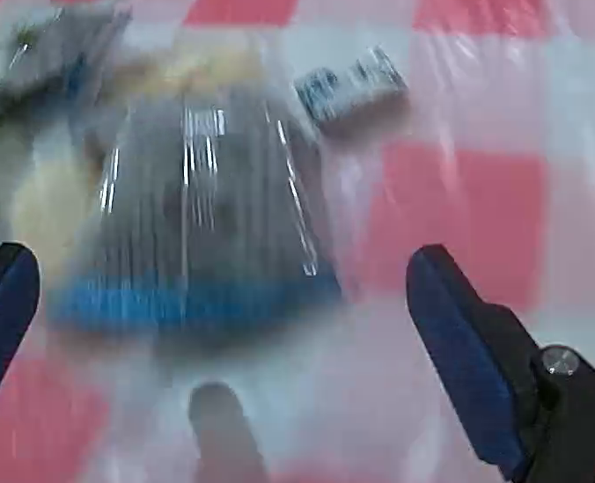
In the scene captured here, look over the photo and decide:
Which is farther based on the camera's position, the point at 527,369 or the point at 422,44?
the point at 422,44

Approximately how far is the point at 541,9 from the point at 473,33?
0.03m

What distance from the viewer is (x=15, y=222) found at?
6.18 inches

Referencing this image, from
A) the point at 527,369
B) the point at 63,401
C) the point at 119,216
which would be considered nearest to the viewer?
the point at 527,369

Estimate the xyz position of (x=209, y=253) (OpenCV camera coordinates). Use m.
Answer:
(-0.022, 0.003, 0.135)

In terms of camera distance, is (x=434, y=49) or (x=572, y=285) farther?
(x=434, y=49)

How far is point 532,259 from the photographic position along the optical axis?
0.486 feet

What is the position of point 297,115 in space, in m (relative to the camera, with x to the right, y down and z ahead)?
(0.000, -0.046, 0.193)

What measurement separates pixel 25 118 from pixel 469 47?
17.0 cm

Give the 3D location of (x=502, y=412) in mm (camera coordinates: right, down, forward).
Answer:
(33, 29, 81)

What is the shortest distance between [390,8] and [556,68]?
0.248 ft

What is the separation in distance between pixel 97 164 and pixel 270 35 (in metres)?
0.10

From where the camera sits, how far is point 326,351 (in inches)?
5.93

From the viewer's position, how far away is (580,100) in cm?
16.7

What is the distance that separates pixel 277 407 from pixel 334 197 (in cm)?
6.9

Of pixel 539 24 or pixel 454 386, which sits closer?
pixel 454 386

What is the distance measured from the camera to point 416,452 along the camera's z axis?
132mm

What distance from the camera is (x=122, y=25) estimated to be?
247 millimetres

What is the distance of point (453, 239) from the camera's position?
6.19 inches

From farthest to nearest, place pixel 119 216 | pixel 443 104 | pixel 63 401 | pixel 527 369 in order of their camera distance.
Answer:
1. pixel 443 104
2. pixel 63 401
3. pixel 119 216
4. pixel 527 369

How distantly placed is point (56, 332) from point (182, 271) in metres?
0.07

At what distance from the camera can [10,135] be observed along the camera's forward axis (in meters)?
0.17

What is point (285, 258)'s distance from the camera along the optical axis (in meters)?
0.14
